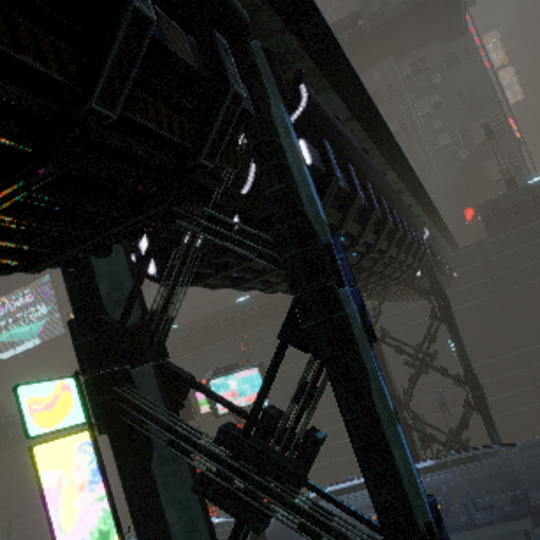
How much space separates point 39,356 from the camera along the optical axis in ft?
179

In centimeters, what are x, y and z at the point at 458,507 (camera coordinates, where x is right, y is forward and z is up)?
(528, 1537, -668)

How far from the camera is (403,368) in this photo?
103 feet

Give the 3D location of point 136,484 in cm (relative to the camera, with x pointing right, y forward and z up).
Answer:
(-140, 583, -227)

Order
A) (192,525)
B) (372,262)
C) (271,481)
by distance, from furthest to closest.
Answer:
(372,262)
(192,525)
(271,481)

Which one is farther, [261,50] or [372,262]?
[372,262]

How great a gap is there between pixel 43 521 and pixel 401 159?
39153mm

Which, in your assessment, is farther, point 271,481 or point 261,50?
point 261,50

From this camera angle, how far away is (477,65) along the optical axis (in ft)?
137

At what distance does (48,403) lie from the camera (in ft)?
17.7

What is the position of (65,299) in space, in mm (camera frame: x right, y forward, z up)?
(-19993, 55434, -3103)

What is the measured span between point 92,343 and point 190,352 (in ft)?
102

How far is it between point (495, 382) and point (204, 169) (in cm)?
2828

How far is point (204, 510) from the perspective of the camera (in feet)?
21.7

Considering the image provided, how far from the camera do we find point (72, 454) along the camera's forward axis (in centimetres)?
541

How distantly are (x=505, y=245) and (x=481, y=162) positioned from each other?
13.6 metres

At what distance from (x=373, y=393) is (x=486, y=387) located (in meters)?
26.8

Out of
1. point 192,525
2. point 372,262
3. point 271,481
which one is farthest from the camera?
point 372,262

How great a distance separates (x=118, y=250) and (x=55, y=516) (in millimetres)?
3246

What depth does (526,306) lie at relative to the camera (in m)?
29.2

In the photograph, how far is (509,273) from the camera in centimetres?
2941

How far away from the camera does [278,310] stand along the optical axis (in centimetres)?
3456
